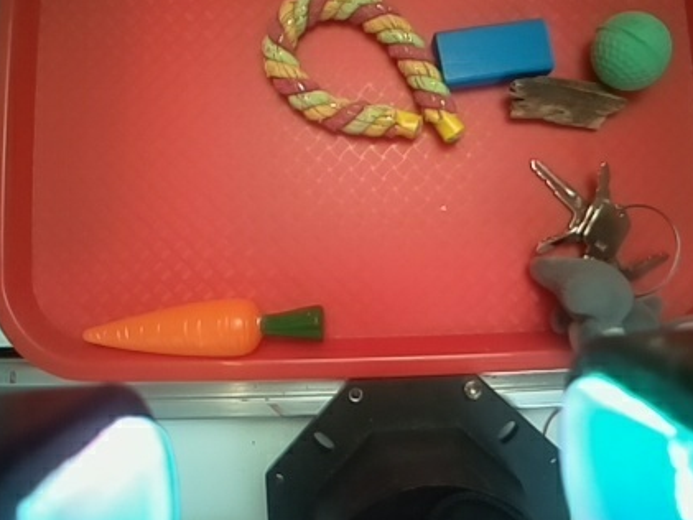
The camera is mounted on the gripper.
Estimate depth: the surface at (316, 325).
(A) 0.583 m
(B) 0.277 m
(B)
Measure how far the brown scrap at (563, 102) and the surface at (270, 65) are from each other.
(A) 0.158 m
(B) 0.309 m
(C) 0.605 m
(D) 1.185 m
(A)
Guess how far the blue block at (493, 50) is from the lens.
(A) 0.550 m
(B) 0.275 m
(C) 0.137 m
(B)
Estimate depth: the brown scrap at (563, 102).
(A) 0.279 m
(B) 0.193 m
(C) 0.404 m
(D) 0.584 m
(A)
